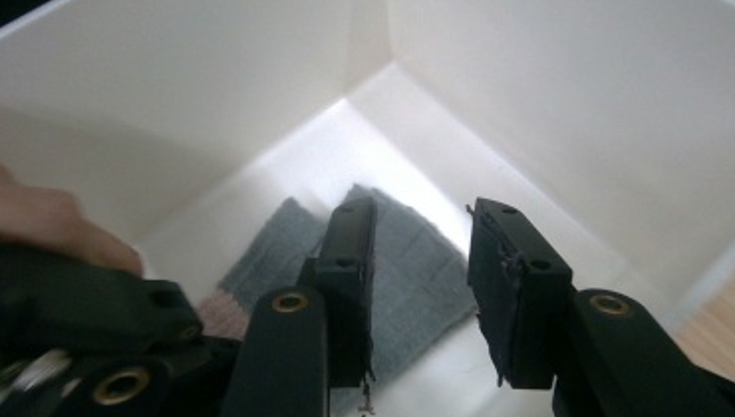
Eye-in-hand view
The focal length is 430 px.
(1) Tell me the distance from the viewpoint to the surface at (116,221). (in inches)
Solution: Roughly 9.8 inches from the viewpoint.
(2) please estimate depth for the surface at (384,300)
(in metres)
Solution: Depth: 0.221 metres.
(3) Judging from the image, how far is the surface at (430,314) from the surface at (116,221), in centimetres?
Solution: Best guess: 18.4 centimetres.
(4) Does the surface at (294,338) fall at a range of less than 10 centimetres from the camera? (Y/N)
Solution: Y
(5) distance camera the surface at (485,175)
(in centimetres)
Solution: Its depth is about 26.5 centimetres.
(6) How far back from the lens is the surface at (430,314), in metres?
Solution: Roughly 0.217 metres.
